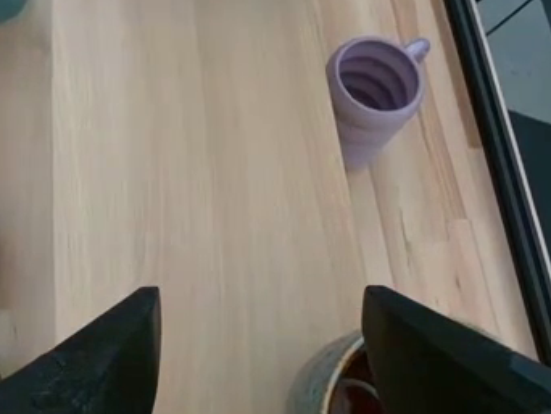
The vertical component of the lavender mug located at (374, 73)'s offset from the gripper axis, in the wrist image, is 1 centimetre up.
The forward distance from the fingertips along the gripper's pointing direction to the lavender mug located at (374, 73) is 39 centimetres.
Aligning the TCP with the lavender mug located at (374, 73) requires a shift to the right.
